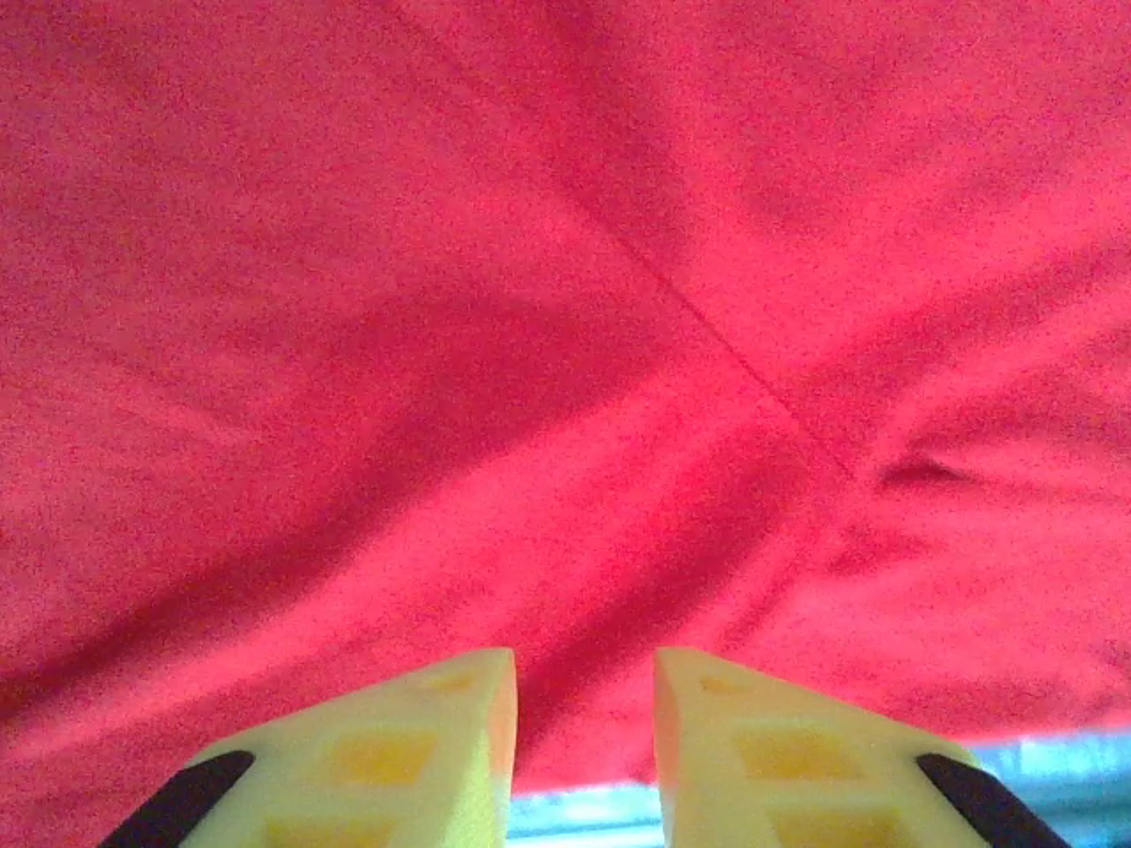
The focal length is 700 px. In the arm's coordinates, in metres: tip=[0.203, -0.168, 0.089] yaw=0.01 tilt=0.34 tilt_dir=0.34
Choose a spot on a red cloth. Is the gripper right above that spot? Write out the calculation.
Red cloth: at (591, 334)
Spot straight below the gripper: (483, 480)
Error right in the picture ≈ 0.024 m
Error up in the picture ≈ 0.033 m
Picture right, in the arm's axes = (cos(yaw), sin(yaw)) = (cos(0.01), sin(0.01)) = (1.000, 0.010)
Picture up, in the arm's axes = (-sin(yaw), cos(yaw)) = (-0.010, 1.000)
Move = error right * picture right + error up * picture up = 0.024 * (1.000, 0.010) + 0.033 * (-0.010, 1.000) = (0.024, 0.033) m
New position = tip + move = (0.203, -0.168) + (0.024, 0.033) = (0.227, -0.135) m
Length of the move = sqrt(0.024^2 + 0.033^2) = 0.041 m
Lined up (within 0.02 m)? 0.041 >= 0.02, so no
